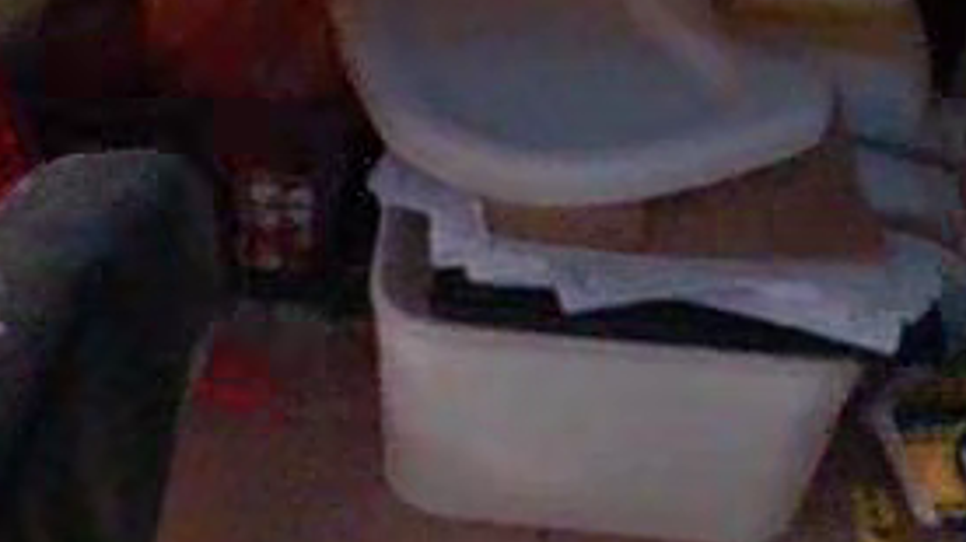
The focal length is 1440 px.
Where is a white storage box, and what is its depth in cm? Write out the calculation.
Position in the image: (530, 431)
Edges: (380, 349), (802, 488)
Span in the image = √((802 − 380)² + (488 − 349)²) = 444 px
True span ≈ 29.6 cm
Distance = focal length × true span / span in the image = 1440 × 29.6 / 444 = 96.0 cm
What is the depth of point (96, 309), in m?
0.07
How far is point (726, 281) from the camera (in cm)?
83.7
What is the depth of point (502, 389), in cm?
88.3
